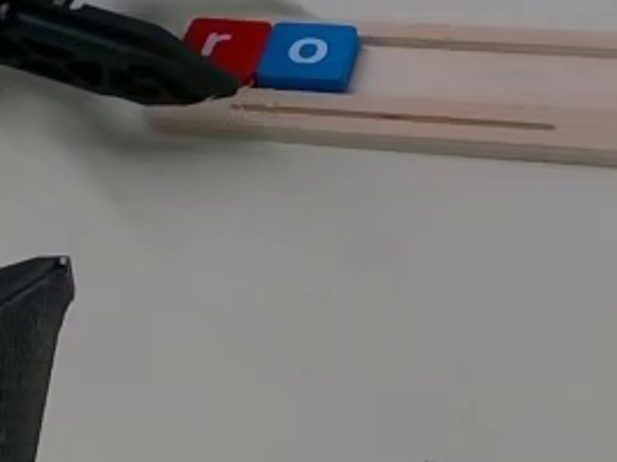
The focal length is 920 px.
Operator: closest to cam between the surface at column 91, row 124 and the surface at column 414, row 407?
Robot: The surface at column 414, row 407.
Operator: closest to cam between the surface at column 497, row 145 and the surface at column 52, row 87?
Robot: The surface at column 497, row 145.
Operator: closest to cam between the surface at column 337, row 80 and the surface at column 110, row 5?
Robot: The surface at column 337, row 80.
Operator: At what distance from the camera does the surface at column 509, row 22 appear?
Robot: 12.9in.
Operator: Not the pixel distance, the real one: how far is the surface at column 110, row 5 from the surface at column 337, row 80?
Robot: 4.3in.
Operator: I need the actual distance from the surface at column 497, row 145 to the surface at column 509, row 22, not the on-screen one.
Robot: 2.7in.
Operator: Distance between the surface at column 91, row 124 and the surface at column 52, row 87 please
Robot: 1.1in.
